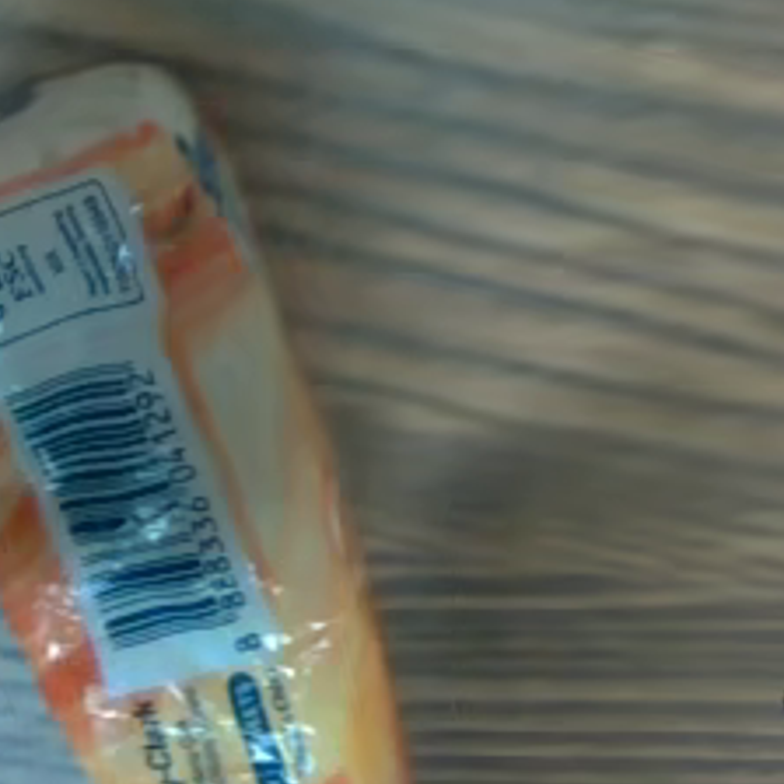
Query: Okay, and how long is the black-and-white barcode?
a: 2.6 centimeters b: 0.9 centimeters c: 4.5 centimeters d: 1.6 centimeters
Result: a: 2.6 centimeters
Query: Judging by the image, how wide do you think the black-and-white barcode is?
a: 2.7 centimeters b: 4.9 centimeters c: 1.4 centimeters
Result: c: 1.4 centimeters
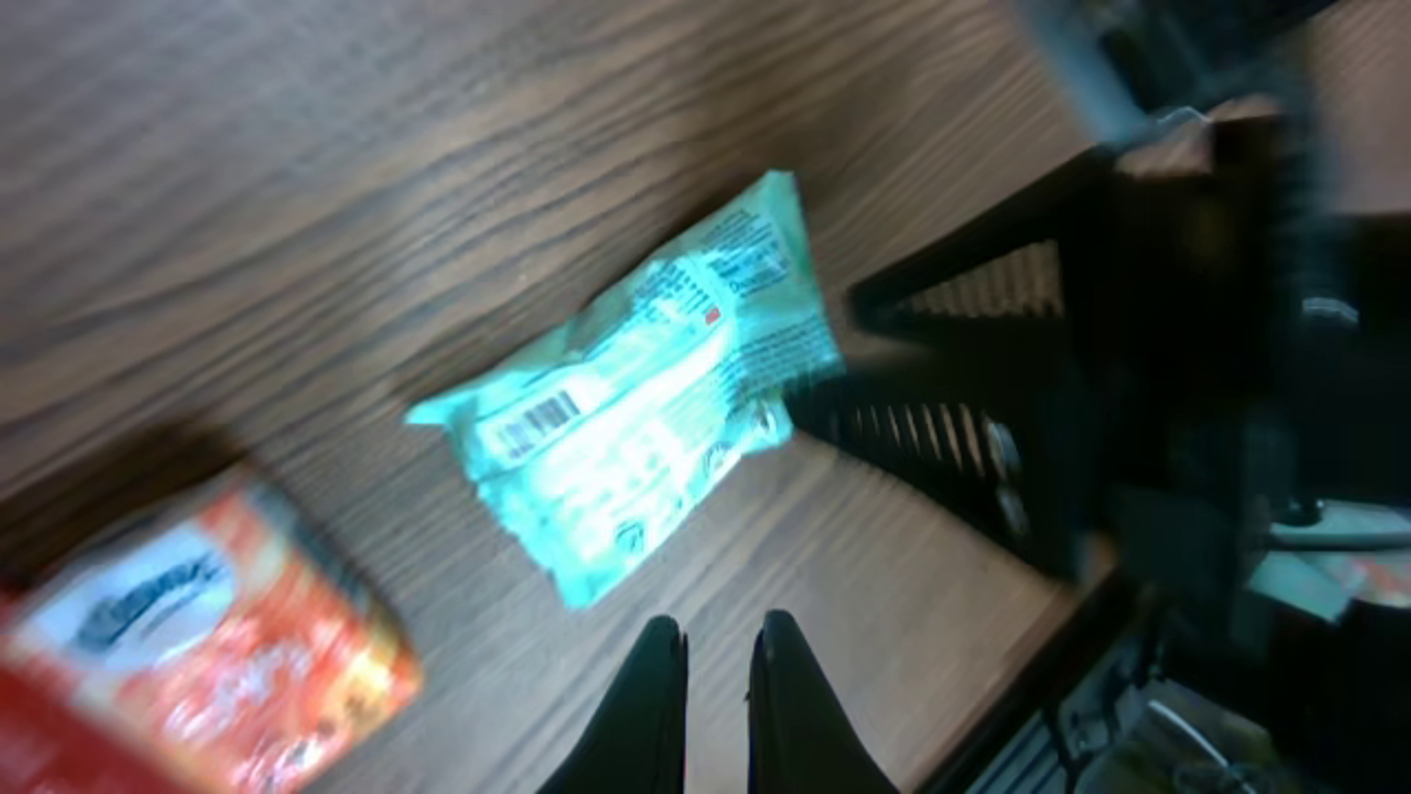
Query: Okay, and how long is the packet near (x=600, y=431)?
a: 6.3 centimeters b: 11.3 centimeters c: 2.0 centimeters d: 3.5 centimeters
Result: b: 11.3 centimeters
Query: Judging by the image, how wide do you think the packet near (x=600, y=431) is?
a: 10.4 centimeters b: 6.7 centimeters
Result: b: 6.7 centimeters
